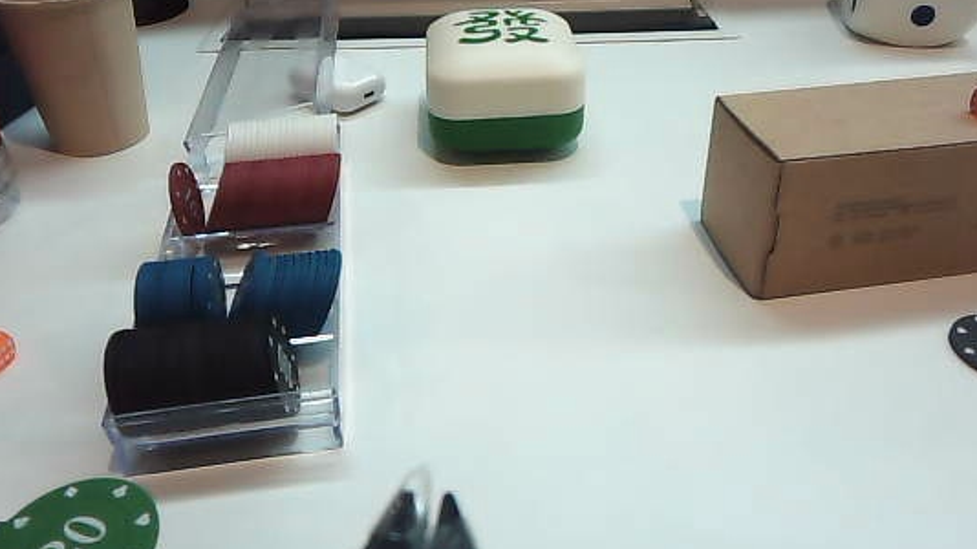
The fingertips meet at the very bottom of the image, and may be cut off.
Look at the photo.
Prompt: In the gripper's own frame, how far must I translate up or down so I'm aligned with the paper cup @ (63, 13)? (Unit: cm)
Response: It's 4.5cm down.

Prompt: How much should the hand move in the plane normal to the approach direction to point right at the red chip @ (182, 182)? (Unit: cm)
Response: Move 13.9cm left and 9.8cm down.

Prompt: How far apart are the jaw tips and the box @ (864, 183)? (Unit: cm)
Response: About 28.7cm straight-line.

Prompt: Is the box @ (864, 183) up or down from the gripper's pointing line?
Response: It's down in the gripper's frame.

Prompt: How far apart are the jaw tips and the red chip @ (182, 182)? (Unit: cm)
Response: About 31.6cm straight-line.

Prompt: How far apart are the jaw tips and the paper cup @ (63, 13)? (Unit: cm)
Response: About 40.9cm straight-line.

